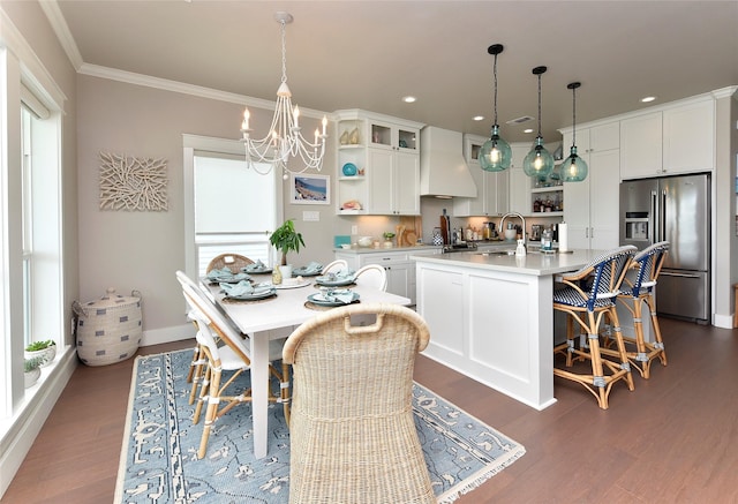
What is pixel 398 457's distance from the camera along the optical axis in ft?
4.33

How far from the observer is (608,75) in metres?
3.40

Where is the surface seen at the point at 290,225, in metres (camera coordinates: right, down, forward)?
(-0.49, -0.17, 2.24)

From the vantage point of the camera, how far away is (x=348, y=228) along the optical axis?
4.73 metres

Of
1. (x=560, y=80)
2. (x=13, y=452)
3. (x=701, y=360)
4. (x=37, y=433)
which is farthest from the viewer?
(x=560, y=80)

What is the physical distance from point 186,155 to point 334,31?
196cm

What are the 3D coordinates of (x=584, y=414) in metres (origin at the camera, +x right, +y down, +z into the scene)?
(1.28, 0.96, 2.13)

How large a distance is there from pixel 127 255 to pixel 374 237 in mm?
2864

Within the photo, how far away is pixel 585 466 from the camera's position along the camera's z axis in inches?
66.0

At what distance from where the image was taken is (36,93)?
7.48 ft

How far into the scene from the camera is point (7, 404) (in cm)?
173

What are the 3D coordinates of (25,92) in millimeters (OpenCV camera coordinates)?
(-2071, -961, 2170)

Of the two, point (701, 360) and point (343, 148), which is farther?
point (343, 148)

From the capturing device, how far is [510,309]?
7.90ft

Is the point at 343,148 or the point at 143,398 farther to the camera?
the point at 343,148

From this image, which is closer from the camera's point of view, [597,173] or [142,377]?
[142,377]

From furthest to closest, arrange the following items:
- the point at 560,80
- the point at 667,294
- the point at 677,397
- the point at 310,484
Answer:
the point at 667,294 → the point at 560,80 → the point at 677,397 → the point at 310,484

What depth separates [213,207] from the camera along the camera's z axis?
388 centimetres

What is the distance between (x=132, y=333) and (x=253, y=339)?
6.93 feet

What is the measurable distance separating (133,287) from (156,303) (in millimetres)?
254

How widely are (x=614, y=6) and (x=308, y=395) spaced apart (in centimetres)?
299

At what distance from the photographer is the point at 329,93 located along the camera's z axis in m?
3.83

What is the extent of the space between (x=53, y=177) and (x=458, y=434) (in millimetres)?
3214
